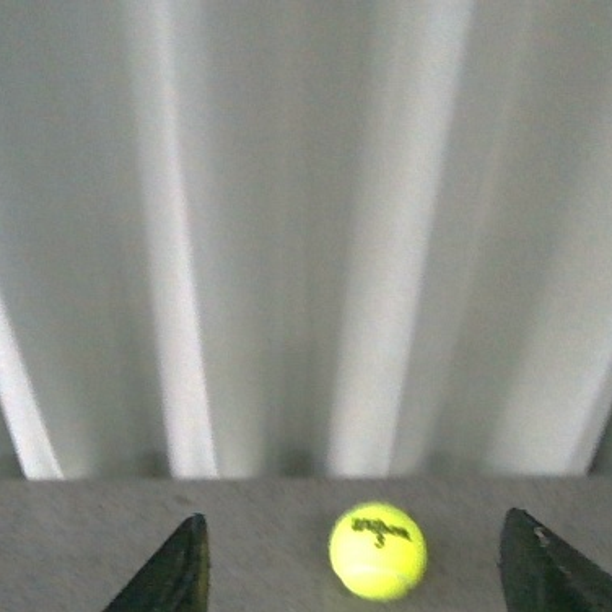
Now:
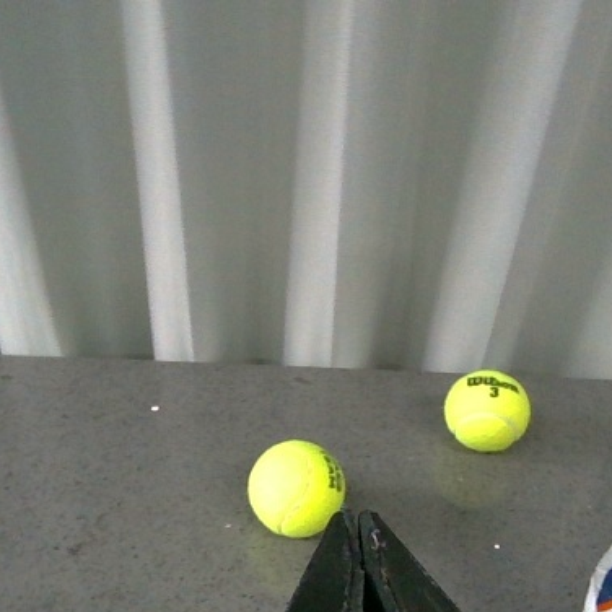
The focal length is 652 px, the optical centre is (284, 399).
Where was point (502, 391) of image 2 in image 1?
[388, 539]
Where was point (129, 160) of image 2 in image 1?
out of view
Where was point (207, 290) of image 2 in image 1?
[65, 408]
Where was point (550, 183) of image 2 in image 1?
[445, 285]
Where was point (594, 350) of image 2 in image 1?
[515, 446]
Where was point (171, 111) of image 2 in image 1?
out of view
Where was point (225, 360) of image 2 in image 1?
[102, 472]
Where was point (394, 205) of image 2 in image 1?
[268, 312]
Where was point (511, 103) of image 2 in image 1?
[389, 203]
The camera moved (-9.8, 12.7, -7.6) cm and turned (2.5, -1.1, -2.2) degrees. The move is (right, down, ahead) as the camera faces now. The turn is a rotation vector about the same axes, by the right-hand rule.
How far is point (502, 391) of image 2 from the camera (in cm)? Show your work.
Same point in image 1: (388, 539)
Lens distortion: small
Without the rotation = (388, 539) rotated by (-2.5, 1.1, 2.2) degrees = (396, 574)
Disparity in y = 574 − 391 = 183 px
Pixels from centre = 574 − 399 = 175 px
Depth = (focal length × move down − pixels from centre × move ahead) / disparity = (652 × 12.7 − 175 × (-7.6)) / 183 = (8280.4 − (-1330)) / 183 = 9610.4 / 183 = 52.5 cm
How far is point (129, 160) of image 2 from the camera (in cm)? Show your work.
Same point in image 1: out of view, so can't triangulate
Depth ≈ 55.7 cm
